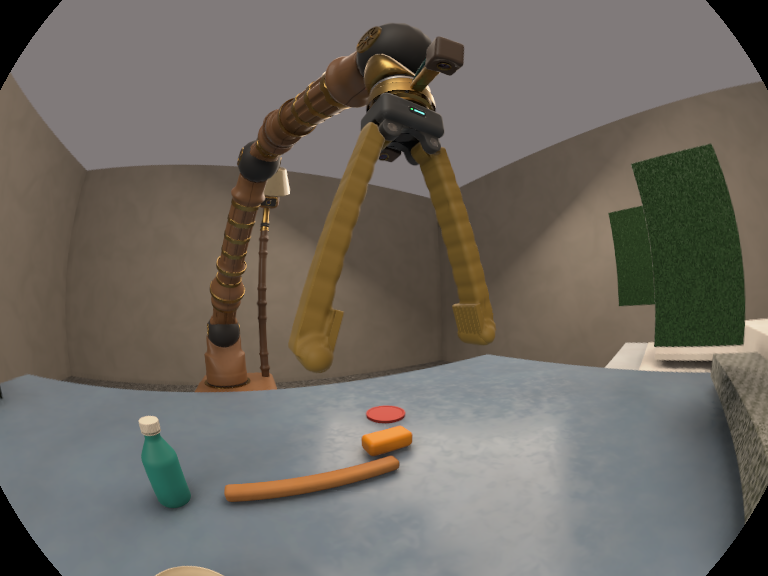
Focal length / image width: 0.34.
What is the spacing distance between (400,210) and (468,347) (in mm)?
2540

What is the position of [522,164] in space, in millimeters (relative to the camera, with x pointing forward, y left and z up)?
(2991, -1930, 1721)

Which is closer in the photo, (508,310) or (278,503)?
(278,503)

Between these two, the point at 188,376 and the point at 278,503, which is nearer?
the point at 278,503

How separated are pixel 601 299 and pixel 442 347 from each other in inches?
113.18

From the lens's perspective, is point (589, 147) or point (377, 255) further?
point (377, 255)

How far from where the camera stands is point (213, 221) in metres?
2.858

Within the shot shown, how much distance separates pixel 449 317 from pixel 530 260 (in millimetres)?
1802

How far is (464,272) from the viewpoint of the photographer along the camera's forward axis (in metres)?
0.237

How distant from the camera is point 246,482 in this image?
1.000ft

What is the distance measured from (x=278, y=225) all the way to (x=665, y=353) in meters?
3.948

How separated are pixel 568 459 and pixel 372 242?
3.851 meters

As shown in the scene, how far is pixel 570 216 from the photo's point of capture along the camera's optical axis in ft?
8.064

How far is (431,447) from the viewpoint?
0.457m

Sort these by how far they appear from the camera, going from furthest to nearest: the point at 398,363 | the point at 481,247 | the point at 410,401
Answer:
the point at 398,363
the point at 481,247
the point at 410,401

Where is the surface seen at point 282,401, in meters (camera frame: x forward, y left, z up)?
(0.711, 0.314, -0.351)

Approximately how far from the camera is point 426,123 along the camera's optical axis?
0.200 m

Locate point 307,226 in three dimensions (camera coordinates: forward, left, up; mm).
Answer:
(3506, 1082, 870)

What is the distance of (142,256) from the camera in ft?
7.656

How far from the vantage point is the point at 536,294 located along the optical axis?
292.7 cm

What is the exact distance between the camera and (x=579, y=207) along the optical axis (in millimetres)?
2338

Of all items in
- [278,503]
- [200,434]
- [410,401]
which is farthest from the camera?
[410,401]

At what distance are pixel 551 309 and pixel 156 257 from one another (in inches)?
198.45
